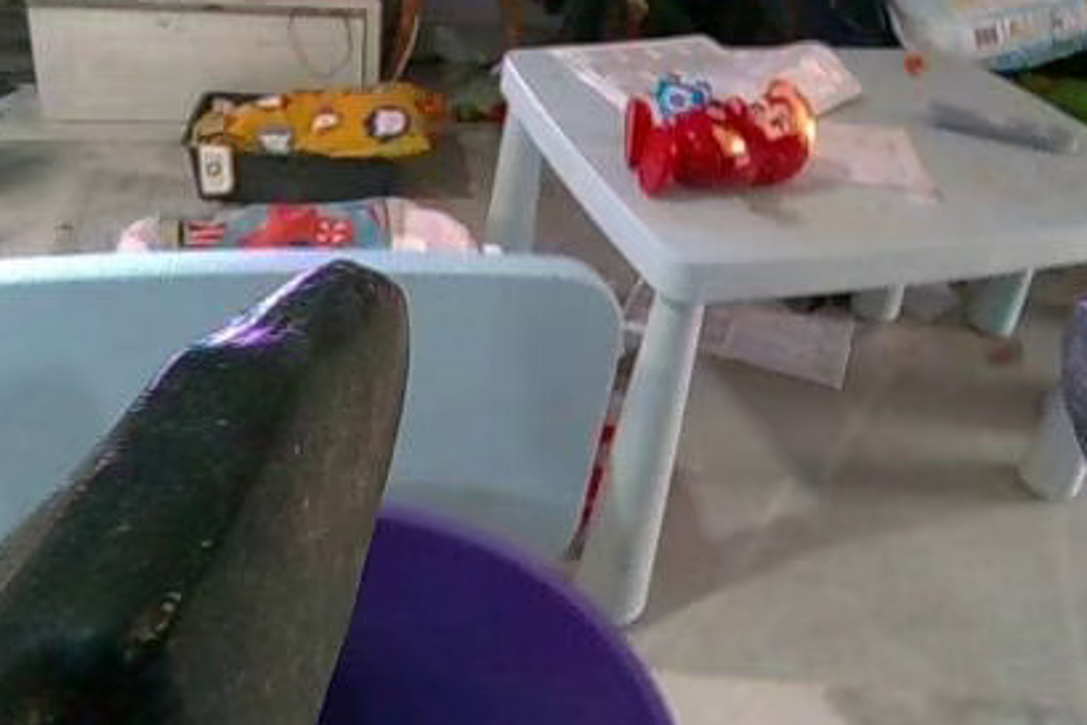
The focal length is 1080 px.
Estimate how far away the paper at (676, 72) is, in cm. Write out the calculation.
True size ≈ 34.9 cm
Endpoints: (572, 70), (853, 78)
Size in pixels = √((853 − 572)² + (78 − 70)²) = 281 px
Distance from the camera = focal length × true size / size in pixels = 1080 × 34.9 / 281 = 134.1 cm
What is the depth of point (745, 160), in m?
1.031
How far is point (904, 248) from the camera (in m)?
1.035
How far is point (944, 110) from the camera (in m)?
1.343
